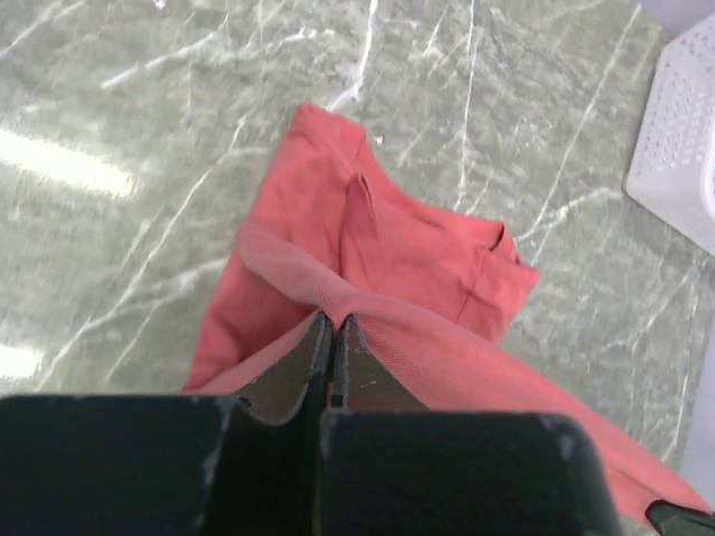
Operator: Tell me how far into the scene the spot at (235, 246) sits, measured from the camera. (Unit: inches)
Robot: 12.3
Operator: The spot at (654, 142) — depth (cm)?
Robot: 48.3
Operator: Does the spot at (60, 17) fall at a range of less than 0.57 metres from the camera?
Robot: Yes.
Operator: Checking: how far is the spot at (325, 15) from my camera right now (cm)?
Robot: 33.3
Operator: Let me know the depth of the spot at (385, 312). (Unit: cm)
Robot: 15.5
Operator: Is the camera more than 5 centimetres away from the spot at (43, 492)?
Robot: No.
